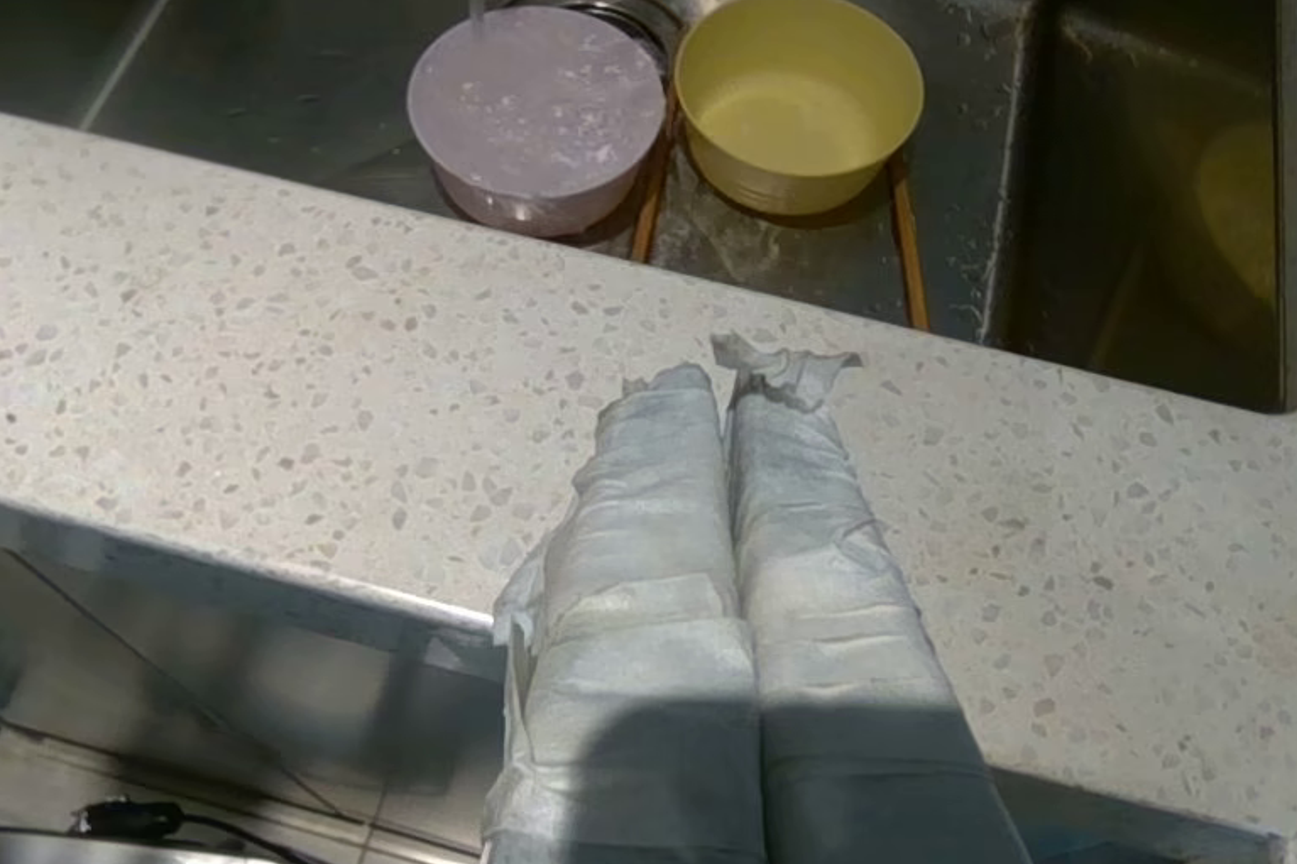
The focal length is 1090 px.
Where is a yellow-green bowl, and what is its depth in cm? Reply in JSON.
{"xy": [797, 73], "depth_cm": 56.6}
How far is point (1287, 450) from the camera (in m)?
0.242
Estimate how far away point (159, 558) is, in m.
0.238
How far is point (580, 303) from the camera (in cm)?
26.1
